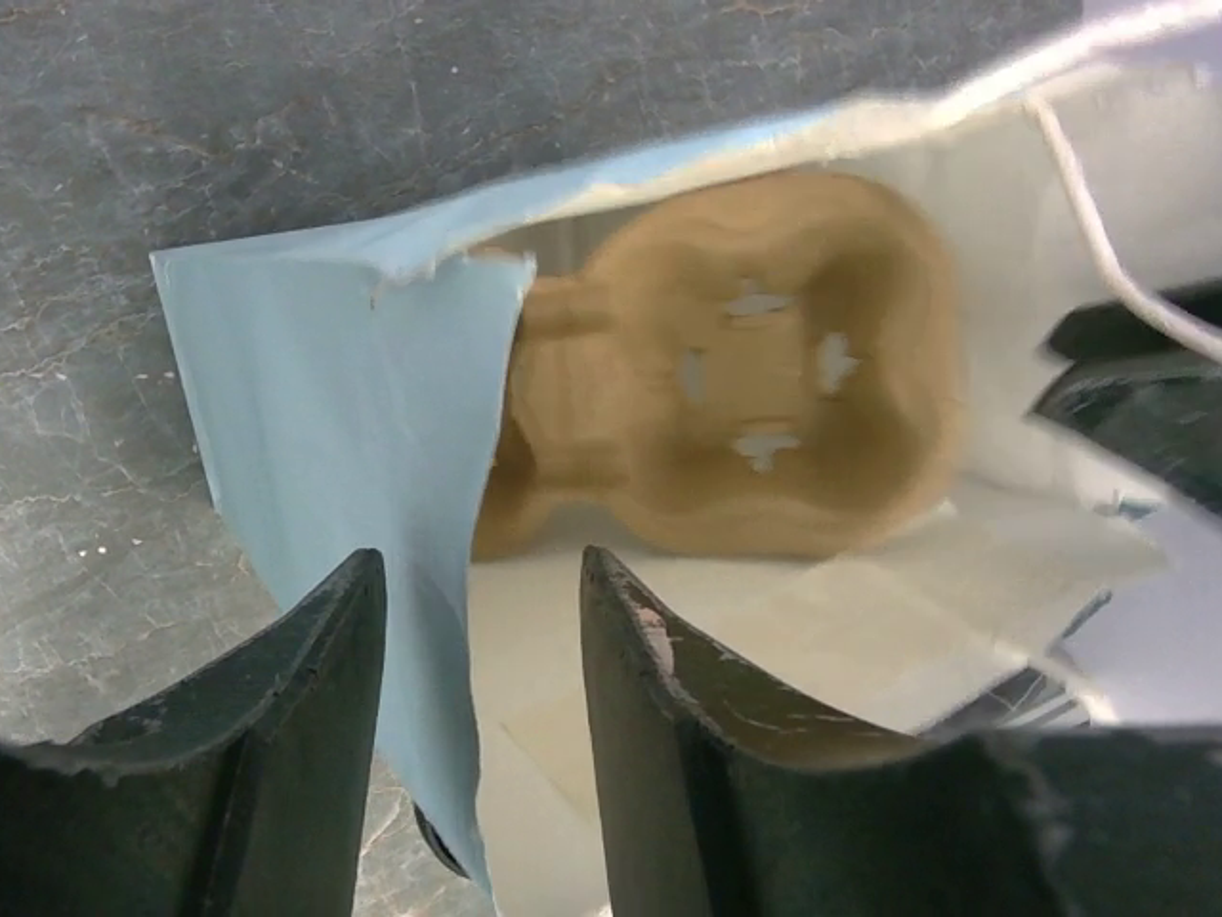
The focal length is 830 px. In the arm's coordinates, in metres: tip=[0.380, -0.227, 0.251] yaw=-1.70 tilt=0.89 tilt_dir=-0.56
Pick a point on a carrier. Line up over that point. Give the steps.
Carrier: pixel (737, 383)
Going straight down, the gripper lands at: (233, 456)
Gap right in the image ≈ 0.107 m
Gap up in the image ≈ 0.031 m
Image right, in the arm's axes = (cos(yaw), sin(yaw)) = (cos(-1.70), sin(-1.70)) = (-0.129, -0.992)
Image up, in the arm's axes = (-sin(yaw), cos(yaw)) = (0.992, -0.129)
Move = gap right × image right + gap up × image up = 0.107 × (-0.129, -0.992) + 0.031 × (0.992, -0.129) = (0.017, -0.110) m
New position = tip + move = (0.380, -0.227) + (0.017, -0.110) = (0.397, -0.337) m
Length of the move = √(0.017² + (-0.110)²) = 0.111 m
Lined up to begin with (within 0.02 m)? 0.111 ≥ 0.02, so no
